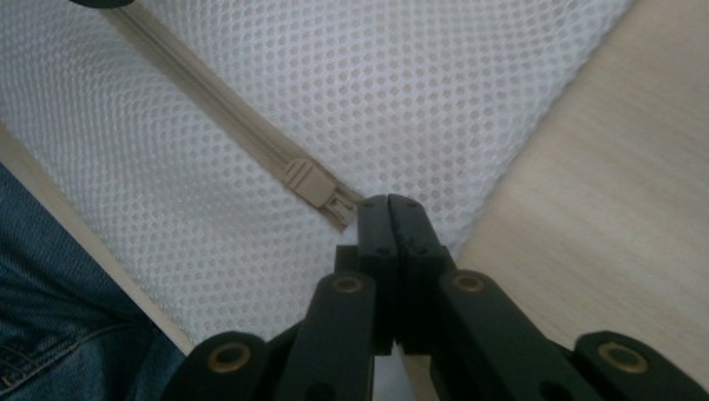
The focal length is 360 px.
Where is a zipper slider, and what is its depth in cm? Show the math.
Pixel: (308, 181)
Endpoints: (311, 203), (331, 178)
Size in the image = √((331 - 311)² + (203 - 178)²) = 32 px
Actual size ≈ 1.0 cm
Distance from the camera = focal length × actual size / size in the image = 360 × 1.0 / 32 = 11.2 cm
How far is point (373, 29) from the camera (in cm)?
12.4
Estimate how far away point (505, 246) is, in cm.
11.3
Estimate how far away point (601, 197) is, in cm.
10.9
